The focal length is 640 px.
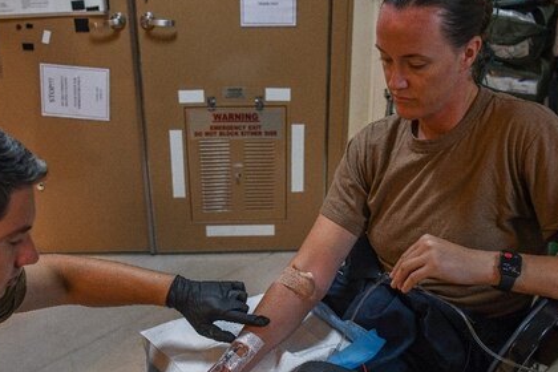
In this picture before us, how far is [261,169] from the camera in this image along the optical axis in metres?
3.10

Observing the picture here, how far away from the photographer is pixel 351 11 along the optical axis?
2.85 metres

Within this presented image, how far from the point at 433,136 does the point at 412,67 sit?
0.57 ft

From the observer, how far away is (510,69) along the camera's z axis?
2452mm

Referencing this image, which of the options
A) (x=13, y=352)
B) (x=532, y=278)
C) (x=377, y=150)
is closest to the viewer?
(x=532, y=278)

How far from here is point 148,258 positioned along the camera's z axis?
3234 millimetres

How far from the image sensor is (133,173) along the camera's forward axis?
10.2 ft

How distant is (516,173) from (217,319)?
0.69 meters

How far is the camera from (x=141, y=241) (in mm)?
3240

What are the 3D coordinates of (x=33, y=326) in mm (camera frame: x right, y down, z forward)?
(-1017, 582, 2623)

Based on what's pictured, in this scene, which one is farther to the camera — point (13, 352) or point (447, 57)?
point (13, 352)

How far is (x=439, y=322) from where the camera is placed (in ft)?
4.26

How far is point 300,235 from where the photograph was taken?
3231 mm

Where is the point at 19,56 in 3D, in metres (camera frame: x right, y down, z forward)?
(-1.17, -0.58, 2.90)

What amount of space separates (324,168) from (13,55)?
1.52 metres

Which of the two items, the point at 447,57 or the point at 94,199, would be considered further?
the point at 94,199

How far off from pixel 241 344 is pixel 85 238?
2148 millimetres

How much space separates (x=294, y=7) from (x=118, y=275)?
1.76m

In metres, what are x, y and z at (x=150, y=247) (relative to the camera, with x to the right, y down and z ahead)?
(-0.66, 0.32, 3.25)

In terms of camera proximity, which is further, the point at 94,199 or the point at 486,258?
the point at 94,199

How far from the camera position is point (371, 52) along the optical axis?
2909mm

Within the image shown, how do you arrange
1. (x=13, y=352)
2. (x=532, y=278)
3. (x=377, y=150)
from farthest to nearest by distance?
(x=13, y=352), (x=377, y=150), (x=532, y=278)

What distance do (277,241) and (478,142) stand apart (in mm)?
1980
